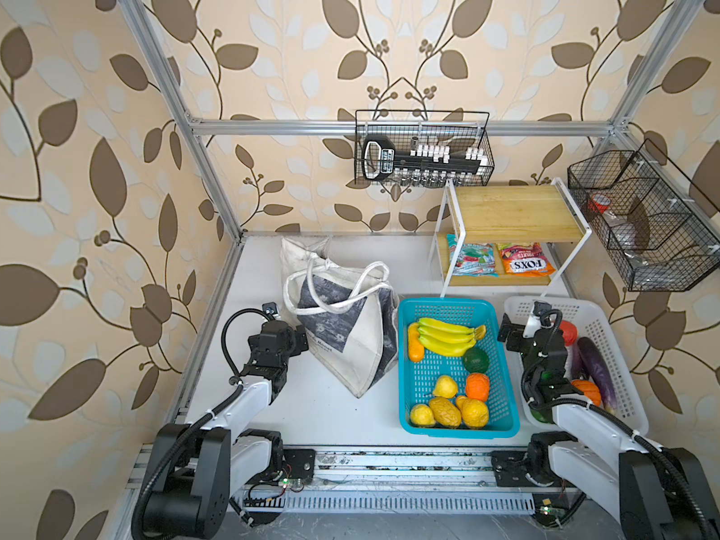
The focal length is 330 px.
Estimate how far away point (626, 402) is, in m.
0.77
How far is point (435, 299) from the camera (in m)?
0.93
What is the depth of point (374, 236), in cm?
124.2
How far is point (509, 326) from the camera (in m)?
0.80
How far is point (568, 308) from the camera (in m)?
0.93
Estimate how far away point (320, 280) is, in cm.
83.2
